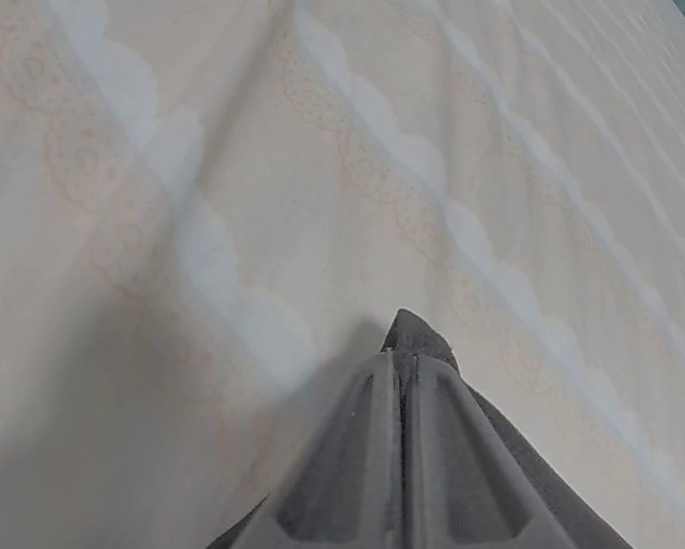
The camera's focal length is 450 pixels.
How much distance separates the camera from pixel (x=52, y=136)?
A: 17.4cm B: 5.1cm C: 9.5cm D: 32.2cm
C
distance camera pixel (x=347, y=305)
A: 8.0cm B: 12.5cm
B
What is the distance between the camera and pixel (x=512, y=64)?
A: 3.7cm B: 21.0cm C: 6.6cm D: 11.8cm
B
